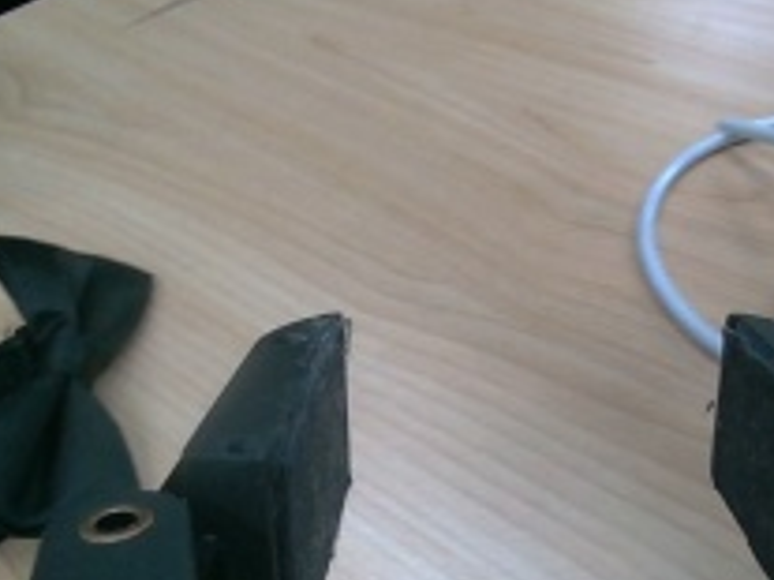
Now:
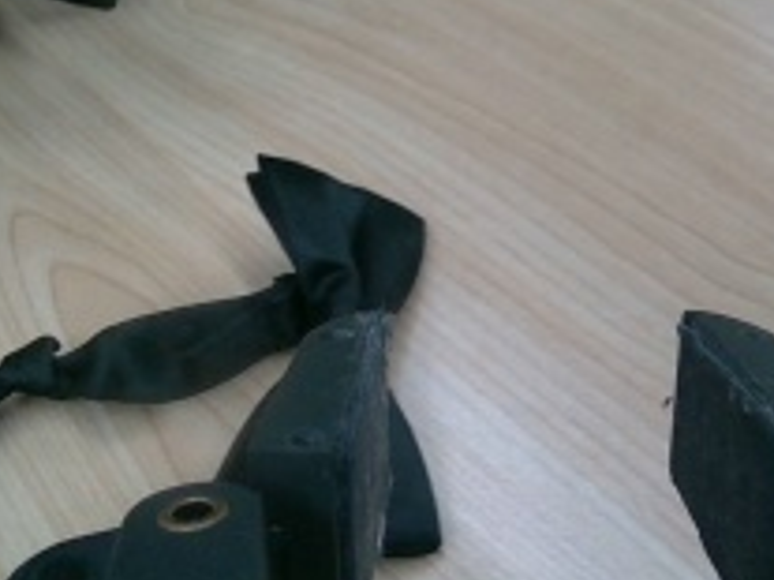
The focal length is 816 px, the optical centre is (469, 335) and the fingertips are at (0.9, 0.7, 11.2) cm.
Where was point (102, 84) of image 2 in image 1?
out of view
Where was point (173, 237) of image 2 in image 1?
out of view
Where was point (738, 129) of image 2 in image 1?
[415, 174]
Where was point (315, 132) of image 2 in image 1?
[72, 218]
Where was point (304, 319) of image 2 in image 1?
[36, 359]
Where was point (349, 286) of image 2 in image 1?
[67, 328]
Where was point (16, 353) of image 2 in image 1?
out of view
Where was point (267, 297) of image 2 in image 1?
[4, 347]
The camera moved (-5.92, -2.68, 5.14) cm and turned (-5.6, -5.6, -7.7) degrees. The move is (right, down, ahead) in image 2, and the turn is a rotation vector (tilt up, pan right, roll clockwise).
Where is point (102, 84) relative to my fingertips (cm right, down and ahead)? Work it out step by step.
Match in image 1: out of view, so can't triangulate
Estimated depth ≈ 26.8 cm
Right of the camera = (x - centre x) × depth / focal length = (102 - 469) × 26.8 / 816 = -12.1 cm
Down from the camera = (y - centre y) × depth / focal length = (84 - 335) × 26.8 / 816 = -8.2 cm
From the fingertips = (right, down, depth) - fingertips = (-12.1, -8.2, 26.8) - (0.9, 0.7, 11.2) = (-13.0, -8.9, 15.6) cm
Is that point where the fingertips would close? no
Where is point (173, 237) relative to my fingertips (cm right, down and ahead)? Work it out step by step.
Match in image 1: out of view, so can't triangulate
Estimated depth ≈ 22.1 cm
Right of the camera = (x - centre x) × depth / focal length = (173 - 469) × 22.1 / 816 = -8.0 cm
Down from the camera = (y - centre y) × depth / focal length = (237 - 335) × 22.1 / 816 = -2.7 cm
From the fingertips = (right, down, depth) - fingertips = (-8.0, -2.7, 22.1) - (0.9, 0.7, 11.2) = (-8.9, -3.4, 10.9) cm
Is that point where the fingertips would close? no
